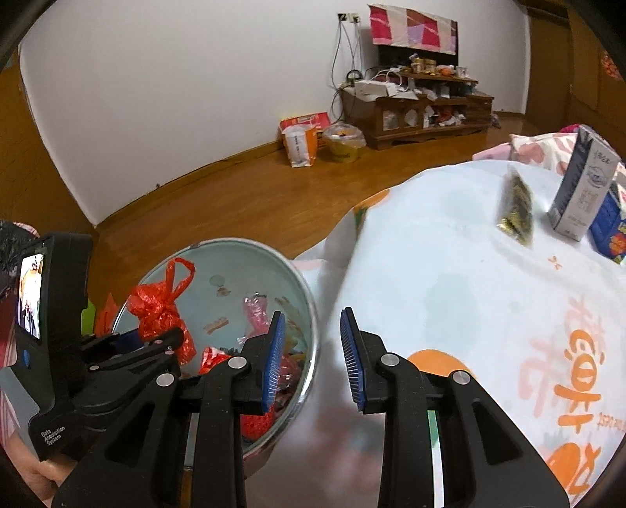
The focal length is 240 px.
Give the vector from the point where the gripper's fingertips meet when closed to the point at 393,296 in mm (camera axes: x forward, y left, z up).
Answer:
(31, -57, 8)

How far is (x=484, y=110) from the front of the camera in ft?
4.987

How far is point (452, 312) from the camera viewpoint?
5.66 inches

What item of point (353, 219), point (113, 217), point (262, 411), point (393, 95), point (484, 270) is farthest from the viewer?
point (113, 217)

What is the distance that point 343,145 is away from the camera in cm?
138.1

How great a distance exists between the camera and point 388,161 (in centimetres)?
144.9

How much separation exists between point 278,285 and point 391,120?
1.648m

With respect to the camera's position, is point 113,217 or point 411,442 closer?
point 411,442

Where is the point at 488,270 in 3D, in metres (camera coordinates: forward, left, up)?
(0.157, -0.146, -0.012)

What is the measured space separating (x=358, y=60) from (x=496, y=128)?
182.6cm

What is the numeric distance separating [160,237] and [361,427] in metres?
1.564

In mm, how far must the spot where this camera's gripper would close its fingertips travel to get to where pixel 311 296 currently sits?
57

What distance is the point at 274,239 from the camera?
45.05 inches

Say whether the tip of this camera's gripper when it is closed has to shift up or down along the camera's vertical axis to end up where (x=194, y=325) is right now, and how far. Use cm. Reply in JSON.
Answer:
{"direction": "down", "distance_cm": 5.9}

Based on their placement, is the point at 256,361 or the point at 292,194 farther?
the point at 292,194

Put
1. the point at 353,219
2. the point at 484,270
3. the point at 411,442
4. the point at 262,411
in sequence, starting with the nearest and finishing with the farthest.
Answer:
the point at 411,442
the point at 262,411
the point at 484,270
the point at 353,219

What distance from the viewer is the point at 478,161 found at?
0.840ft

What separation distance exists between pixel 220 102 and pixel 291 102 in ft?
1.750

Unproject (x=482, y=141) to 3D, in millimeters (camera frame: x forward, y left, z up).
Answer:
(1608, -1597, 1058)

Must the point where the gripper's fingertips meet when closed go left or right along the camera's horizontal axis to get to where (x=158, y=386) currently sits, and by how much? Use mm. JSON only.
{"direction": "left", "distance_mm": 50}

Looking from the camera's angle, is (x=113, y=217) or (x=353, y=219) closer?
(x=353, y=219)

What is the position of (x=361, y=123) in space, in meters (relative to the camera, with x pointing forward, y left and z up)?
(1.558, -0.381, 0.981)

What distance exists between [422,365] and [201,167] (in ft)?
6.499

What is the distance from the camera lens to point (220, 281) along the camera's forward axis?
0.934ft

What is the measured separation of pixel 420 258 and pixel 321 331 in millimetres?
95

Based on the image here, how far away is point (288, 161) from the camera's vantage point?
162.9 cm

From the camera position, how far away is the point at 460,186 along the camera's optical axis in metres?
0.223
